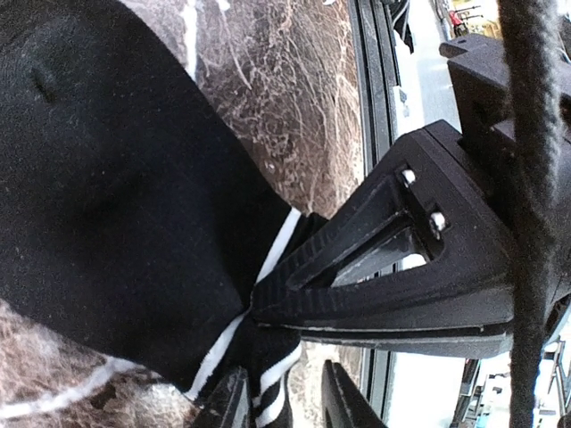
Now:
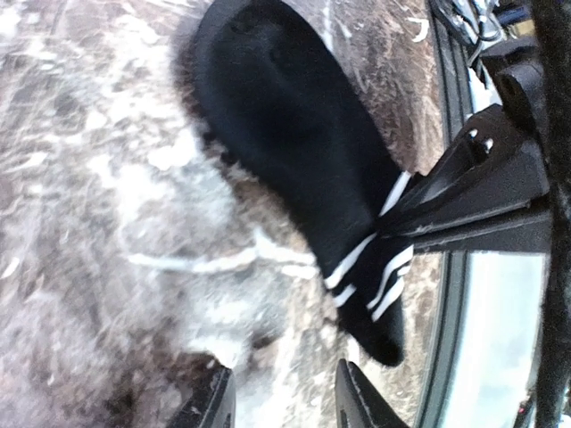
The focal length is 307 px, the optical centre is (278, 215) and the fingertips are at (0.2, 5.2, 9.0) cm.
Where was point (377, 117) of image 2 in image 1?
[268, 120]
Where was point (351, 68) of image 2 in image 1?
[227, 55]
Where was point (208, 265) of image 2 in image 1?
[56, 400]
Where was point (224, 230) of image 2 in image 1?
[59, 356]
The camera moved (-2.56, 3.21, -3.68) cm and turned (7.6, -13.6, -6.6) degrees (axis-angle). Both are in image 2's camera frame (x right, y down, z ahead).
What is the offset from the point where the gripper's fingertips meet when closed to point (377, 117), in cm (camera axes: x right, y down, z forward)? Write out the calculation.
Same point in image 1: (268, 120)
Lens distortion: too large to triangulate
Depth ≈ 15.1 cm
Right of the camera ≈ 5.3 cm
Down from the camera ≈ -5.2 cm
From the fingertips = (right, down, depth) − fingertips = (5.3, -5.2, 15.1) − (0.2, 5.2, 9.0) = (5.1, -10.4, 6.1) cm
Between the fingers? no
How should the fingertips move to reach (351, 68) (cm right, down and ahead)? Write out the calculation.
Same point in image 1: (227, 55)
Lens distortion: too large to triangulate
Depth ≈ 14.3 cm
Right of the camera ≈ 3.8 cm
Down from the camera ≈ -7.6 cm
From the fingertips = (right, down, depth) − fingertips = (3.8, -7.6, 14.3) − (0.2, 5.2, 9.0) = (3.6, -12.8, 5.3) cm
Between the fingers? no
